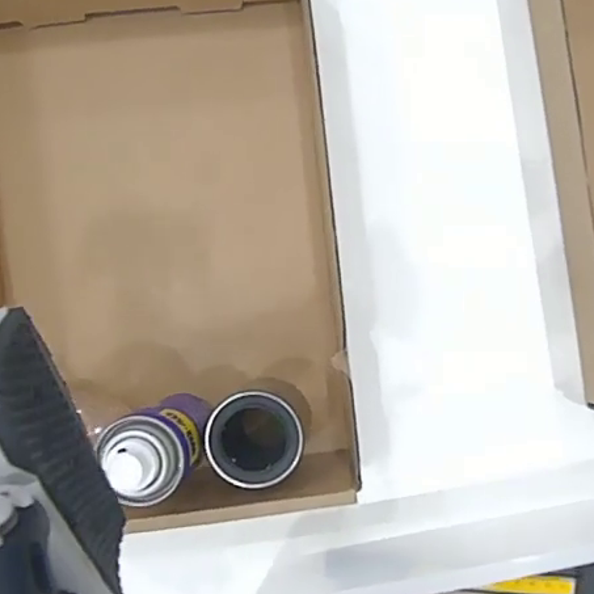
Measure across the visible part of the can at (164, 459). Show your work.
True size ≈ 4.1 cm
Edge pixels: (144, 409), (176, 488)
Size in the image = sqrt((176 - 144)^2 + (488 - 409)^2) = 85 px
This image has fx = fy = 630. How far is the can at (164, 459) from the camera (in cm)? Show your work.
Distance from the camera = focal length * true size / size in the image = 630 * 4.1 / 85 = 30.4 cm
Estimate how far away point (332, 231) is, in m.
0.336
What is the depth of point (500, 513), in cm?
40.7
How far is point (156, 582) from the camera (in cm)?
39.6
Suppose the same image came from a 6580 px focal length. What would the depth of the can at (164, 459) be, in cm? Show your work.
Distance from the camera = focal length * true size / size in the image = 6580 * 4.1 / 85 = 317.4 cm
